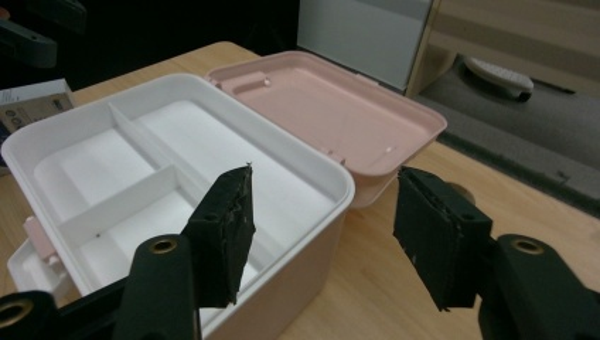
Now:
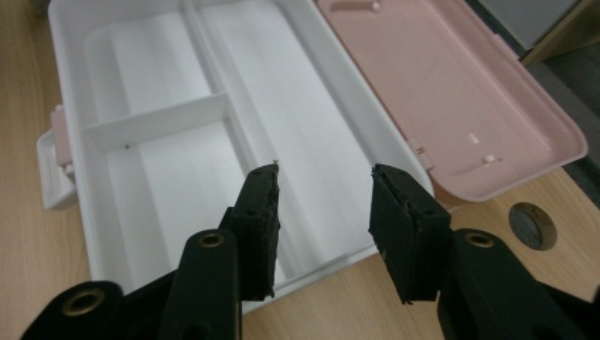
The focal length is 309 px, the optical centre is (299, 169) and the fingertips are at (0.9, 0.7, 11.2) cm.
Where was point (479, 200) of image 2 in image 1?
[387, 172]
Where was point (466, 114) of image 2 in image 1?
[361, 128]
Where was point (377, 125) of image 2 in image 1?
[297, 149]
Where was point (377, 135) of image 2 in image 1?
[301, 159]
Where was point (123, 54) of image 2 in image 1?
[72, 168]
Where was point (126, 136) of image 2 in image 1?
[95, 224]
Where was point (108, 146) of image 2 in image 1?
[80, 240]
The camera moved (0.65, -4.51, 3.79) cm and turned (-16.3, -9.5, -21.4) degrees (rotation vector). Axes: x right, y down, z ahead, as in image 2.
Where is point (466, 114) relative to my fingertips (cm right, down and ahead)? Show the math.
In image 1: (361, 128)
Lens distortion: small
With the camera's turn undone = (361, 128) rotated by (16.3, 9.5, 21.4) degrees = (453, 70)
Disparity in y = 70 - 114 = -44 px
Pixels from centre = 70 - 169 = -99 px
Depth = (focal length * move down - pixels from centre * move ahead) / disparity = (309 * (-4.51) - (-99) * 3.79) / (-44) = (-1393.59 - (-375.21)) / (-44) = -1018.38 / (-44) = 23.1 cm
Right of the camera = (x - centre x) * depth / focal length = (466 - 299) * 23.1 / 309 = 12.5 cm
Down from the camera = (y - centre y) * depth / focal length = (114 - 169) * 23.1 / 309 = -4.1 cm
Offset = (right, down, depth) - fingertips = (12.5, -4.1, 23.1) - (0.9, 0.7, 11.2) = (11.6, -4.8, 11.9) cm
Between the fingers? no
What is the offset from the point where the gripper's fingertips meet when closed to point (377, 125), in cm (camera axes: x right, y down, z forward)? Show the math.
In image 1: (297, 149)
Lens distortion: small
With the camera's turn undone = (297, 149) rotated by (16.3, 9.5, 21.4) degrees = (375, 68)
Disparity in y = 68 - 125 = -57 px
Pixels from centre = 68 - 169 = -101 px
Depth = (focal length * move down - pixels from centre * move ahead) / disparity = (309 * (-4.51) - (-101) * 3.79) / (-57) = (-1393.59 - (-382.79)) / (-57) = -1010.8 / (-57) = 17.7 cm
Right of the camera = (x - centre x) * depth / focal length = (377 - 299) * 17.7 / 309 = 4.5 cm
Down from the camera = (y - centre y) * depth / focal length = (125 - 169) * 17.7 / 309 = -2.5 cm
Offset = (right, down, depth) - fingertips = (4.5, -2.5, 17.7) - (0.9, 0.7, 11.2) = (3.6, -3.2, 6.5) cm
Between the fingers? no
